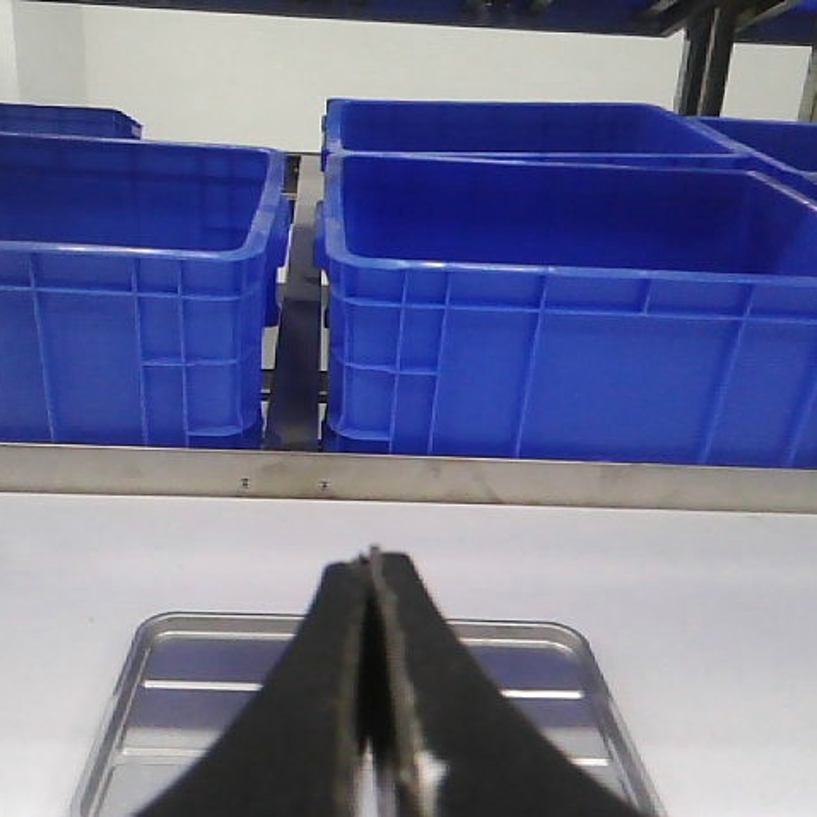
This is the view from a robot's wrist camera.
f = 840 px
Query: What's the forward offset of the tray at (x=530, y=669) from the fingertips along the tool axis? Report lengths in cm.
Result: 26.3 centimetres
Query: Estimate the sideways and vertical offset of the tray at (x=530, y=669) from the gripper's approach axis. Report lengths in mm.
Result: right 87 millimetres, down 218 millimetres
